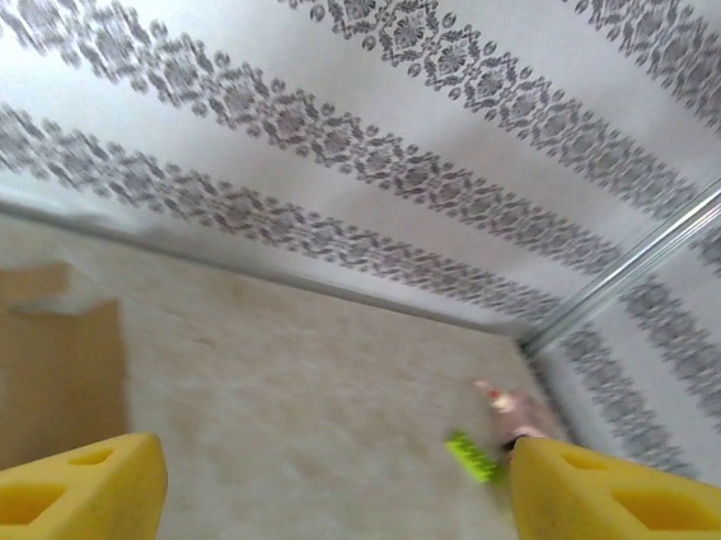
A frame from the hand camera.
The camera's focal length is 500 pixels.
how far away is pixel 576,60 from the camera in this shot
Around 568 millimetres

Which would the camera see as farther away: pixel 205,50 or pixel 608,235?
Pixel 608,235

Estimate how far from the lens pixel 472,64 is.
Around 539 millimetres

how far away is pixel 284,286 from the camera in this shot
Around 664 millimetres

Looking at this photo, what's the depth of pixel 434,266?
Around 762 millimetres

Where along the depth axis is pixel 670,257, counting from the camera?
Around 826 millimetres

